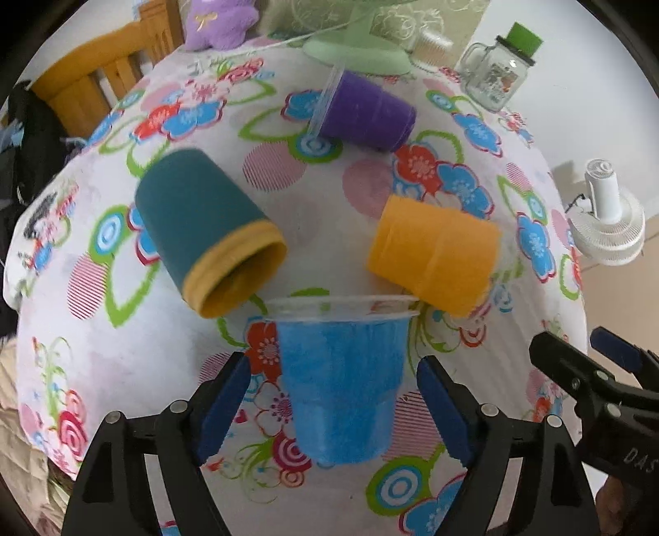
(1) How far does the camera sit from the spot at pixel 338,98?
Solution: Approximately 15.0 cm
(2) How far does the spot at pixel 419,231 sit from the floral tablecloth located at 185,355?
Solution: Approximately 16.5 cm
(3) Tell me the distance from the viewpoint to the orange cup.
Solution: Approximately 12.8 cm
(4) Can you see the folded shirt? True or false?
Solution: False
(5) Depth of the spot at pixel 144,196 from the viewer?
Solution: Approximately 12.2 cm
(6) Is a teal cup visible? True or false?
Solution: True
(7) Give a pixel on the purple cup, and its distance along the optical axis in centimeters.
Solution: 362,111, 16.1 cm
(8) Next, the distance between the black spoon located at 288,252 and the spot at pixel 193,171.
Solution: Not in this picture
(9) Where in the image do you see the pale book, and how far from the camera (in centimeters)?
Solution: Not visible
